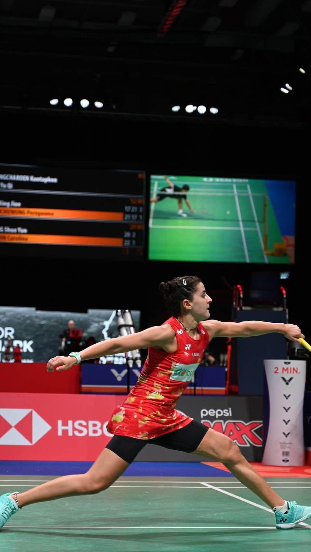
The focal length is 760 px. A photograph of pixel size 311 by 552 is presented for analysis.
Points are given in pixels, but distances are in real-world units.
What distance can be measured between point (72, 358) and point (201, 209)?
1355 centimetres

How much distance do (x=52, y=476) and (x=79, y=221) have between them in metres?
9.63

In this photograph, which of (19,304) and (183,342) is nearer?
(183,342)

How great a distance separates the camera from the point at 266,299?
1295 centimetres

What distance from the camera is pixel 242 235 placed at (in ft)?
58.2

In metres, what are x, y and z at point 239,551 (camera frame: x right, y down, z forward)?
(0.50, 1.63, 4.49)

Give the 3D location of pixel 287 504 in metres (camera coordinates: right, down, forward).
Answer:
(0.88, 1.53, 5.09)

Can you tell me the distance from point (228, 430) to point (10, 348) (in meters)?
9.13

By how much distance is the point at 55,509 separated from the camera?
6.05 metres

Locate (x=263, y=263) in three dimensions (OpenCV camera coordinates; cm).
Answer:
(252, -29, 1785)

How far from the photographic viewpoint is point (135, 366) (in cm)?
1340

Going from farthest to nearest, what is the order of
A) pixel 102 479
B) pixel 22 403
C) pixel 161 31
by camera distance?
pixel 161 31, pixel 22 403, pixel 102 479

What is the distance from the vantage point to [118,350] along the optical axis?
4.60 m

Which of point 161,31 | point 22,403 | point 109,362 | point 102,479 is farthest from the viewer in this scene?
point 109,362

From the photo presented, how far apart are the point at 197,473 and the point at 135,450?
404cm

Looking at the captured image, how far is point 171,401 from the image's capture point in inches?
192

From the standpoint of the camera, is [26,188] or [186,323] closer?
[186,323]

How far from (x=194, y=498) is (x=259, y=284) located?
267 inches

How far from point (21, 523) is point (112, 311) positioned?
1439cm

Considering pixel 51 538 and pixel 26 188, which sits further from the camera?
pixel 26 188

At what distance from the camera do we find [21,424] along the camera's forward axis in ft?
30.7

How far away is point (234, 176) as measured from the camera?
17.9 m

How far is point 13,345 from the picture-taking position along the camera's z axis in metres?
18.8
